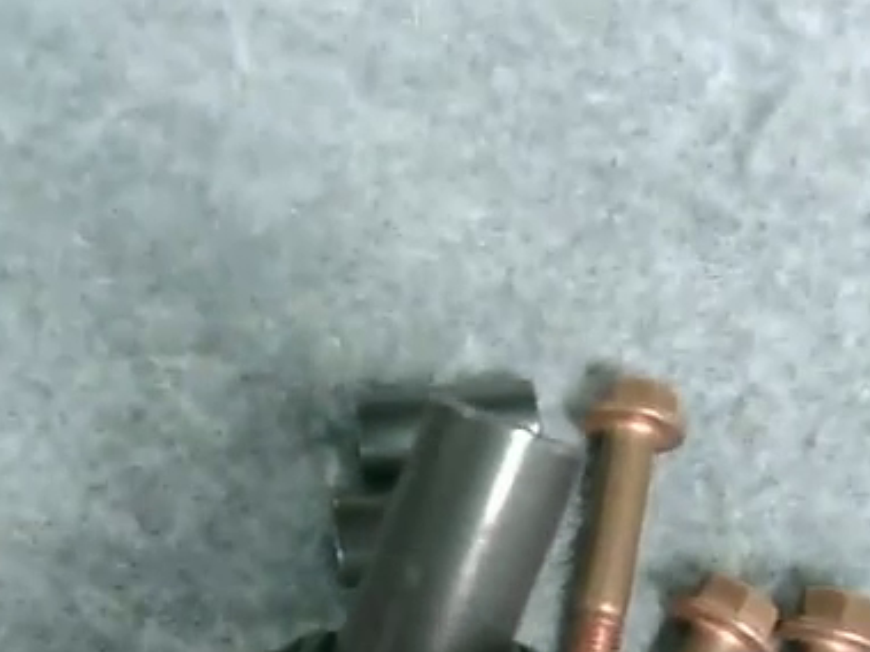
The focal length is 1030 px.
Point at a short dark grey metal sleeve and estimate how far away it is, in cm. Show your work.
Pixel: (480, 497)
Opposite edges: (377, 547), (525, 604)
Span in the image = √((525 − 377)² + (604 − 547)²) = 159 px
Actual span ≈ 1.9 cm
Distance from the camera = focal length × actual span ÷ span in the image = 1030 × 1.9 ÷ 159 = 12.3 cm
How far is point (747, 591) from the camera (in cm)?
18.0
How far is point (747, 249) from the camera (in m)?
0.23
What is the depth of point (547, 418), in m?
0.21
